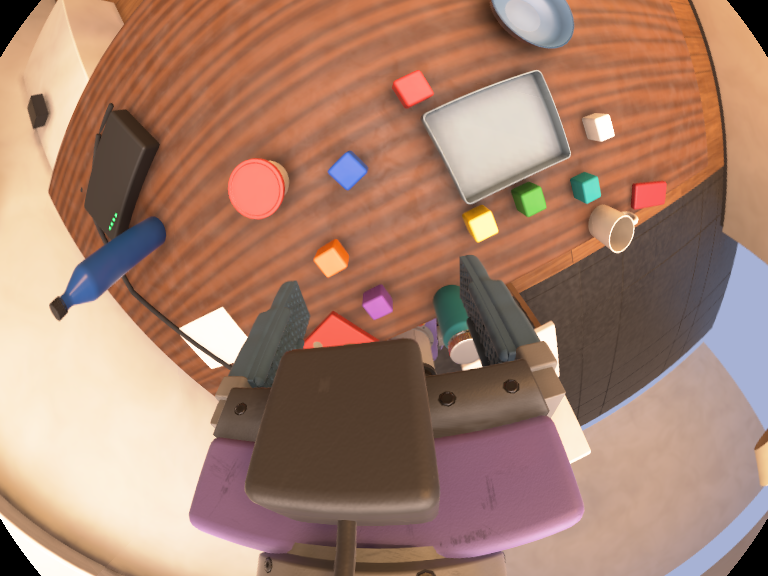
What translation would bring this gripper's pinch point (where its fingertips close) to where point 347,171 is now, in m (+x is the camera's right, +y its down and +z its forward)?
(-0.050, -0.166, 0.201)

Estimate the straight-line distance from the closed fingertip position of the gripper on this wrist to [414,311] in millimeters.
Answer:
401

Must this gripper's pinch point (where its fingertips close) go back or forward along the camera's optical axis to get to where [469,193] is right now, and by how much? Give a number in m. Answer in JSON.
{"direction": "forward", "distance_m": 0.258}

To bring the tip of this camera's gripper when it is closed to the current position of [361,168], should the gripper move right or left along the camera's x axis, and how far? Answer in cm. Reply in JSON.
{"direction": "left", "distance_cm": 2.9}

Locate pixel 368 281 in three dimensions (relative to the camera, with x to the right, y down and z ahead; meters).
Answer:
(-0.029, -0.012, 0.510)

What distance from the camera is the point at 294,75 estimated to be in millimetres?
308

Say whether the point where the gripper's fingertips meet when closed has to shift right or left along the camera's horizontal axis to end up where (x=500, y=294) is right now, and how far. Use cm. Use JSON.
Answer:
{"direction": "right", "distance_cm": 5.4}

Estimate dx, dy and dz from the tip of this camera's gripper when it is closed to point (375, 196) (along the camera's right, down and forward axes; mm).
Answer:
(-11, -149, 265)

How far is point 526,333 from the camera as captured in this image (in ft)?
0.293

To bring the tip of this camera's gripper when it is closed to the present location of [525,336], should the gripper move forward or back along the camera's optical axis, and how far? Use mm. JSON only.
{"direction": "back", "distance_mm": 70}

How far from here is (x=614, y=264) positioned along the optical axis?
4.347 ft

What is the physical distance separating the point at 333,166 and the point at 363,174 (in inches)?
1.77

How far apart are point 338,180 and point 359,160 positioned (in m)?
0.044

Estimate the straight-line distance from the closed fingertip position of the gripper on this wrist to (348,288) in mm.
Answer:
366

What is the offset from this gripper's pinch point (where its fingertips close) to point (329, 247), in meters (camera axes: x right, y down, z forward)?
(-0.087, -0.066, 0.275)

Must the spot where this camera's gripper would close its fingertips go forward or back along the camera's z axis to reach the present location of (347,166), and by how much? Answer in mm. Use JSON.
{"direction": "forward", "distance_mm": 197}

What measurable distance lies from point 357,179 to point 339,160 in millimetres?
38

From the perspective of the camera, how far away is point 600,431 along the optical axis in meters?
2.568

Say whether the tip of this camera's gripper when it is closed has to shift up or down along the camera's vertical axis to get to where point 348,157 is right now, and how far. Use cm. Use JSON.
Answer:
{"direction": "up", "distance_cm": 18.4}

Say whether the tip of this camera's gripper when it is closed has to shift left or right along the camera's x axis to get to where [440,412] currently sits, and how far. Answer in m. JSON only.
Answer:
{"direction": "right", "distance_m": 0.017}
